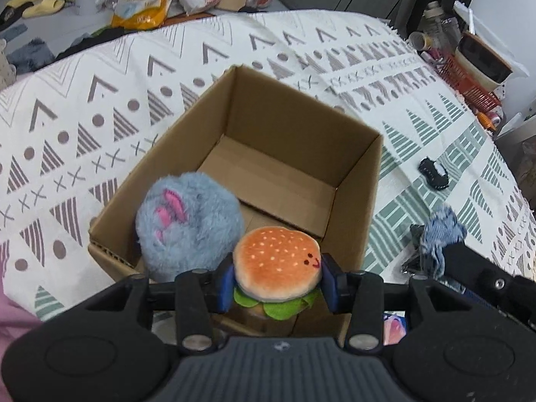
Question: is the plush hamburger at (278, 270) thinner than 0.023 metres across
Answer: no

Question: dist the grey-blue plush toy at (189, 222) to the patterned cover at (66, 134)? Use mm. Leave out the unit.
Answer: 198

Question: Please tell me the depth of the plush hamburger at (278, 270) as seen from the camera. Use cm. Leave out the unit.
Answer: 12.2

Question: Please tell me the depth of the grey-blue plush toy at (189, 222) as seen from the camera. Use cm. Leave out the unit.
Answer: 18.3

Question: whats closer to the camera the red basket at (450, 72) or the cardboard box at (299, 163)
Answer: cardboard box

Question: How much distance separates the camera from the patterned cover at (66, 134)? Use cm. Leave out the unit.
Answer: 23.8

